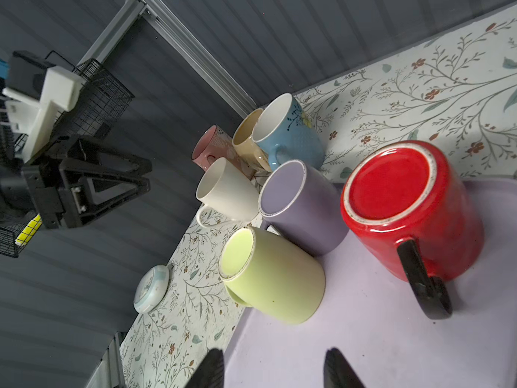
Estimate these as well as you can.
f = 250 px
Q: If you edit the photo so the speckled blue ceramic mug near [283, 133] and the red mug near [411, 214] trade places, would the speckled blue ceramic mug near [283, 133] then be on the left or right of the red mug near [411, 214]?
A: right
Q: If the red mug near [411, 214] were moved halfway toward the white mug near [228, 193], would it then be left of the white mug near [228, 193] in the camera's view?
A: no
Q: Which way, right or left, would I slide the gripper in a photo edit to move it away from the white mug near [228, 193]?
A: right
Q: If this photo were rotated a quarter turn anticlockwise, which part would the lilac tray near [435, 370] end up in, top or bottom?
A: top
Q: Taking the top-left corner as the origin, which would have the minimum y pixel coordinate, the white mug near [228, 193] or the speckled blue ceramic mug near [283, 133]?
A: the speckled blue ceramic mug
